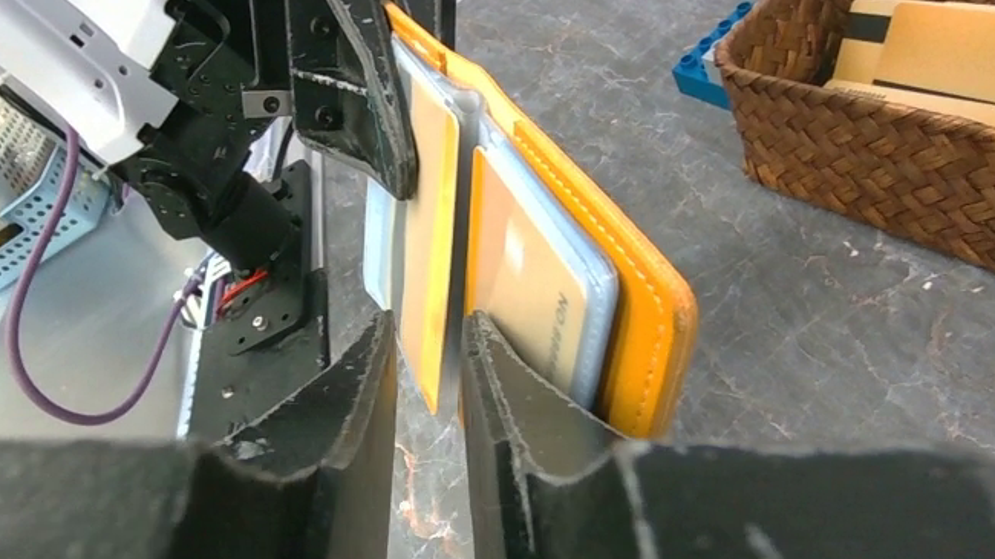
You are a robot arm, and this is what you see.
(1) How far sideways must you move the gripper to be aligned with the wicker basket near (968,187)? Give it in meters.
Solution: The left-right offset of the wicker basket near (968,187) with respect to the end effector is 0.194 m to the right.
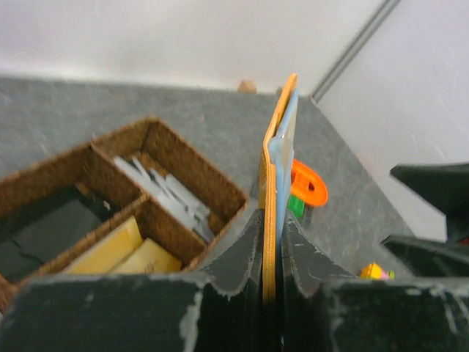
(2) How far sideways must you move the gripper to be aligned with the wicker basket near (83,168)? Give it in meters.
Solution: The left-right offset of the wicker basket near (83,168) with respect to the end effector is 0.238 m to the left.
